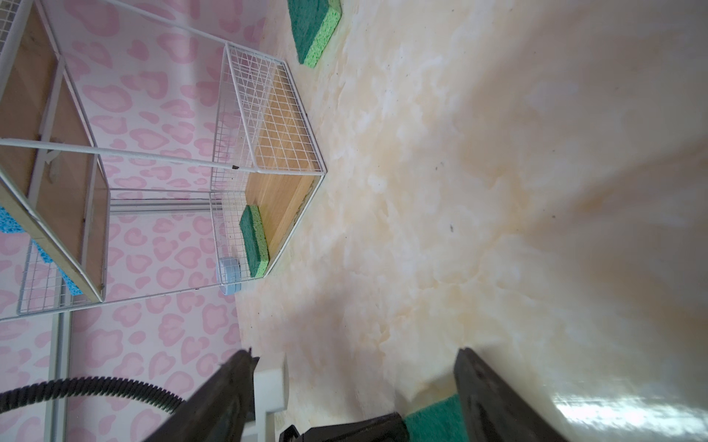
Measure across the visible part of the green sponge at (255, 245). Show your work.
Physical size ≈ 12.8 cm
Edges: (247, 206), (262, 276)
Size in the image = √((262 - 247)² + (276 - 206)²) = 72 px
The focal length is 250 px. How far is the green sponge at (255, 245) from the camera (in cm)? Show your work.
Distance from the camera = focal length · physical size / size in the image = 250 · 12.8 / 72 = 44.4 cm
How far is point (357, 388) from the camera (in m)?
0.27
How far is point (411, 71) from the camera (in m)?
0.19
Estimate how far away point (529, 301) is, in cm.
13.3
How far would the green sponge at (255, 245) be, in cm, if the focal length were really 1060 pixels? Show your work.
Distance from the camera = focal length · physical size / size in the image = 1060 · 12.8 / 72 = 188.4 cm
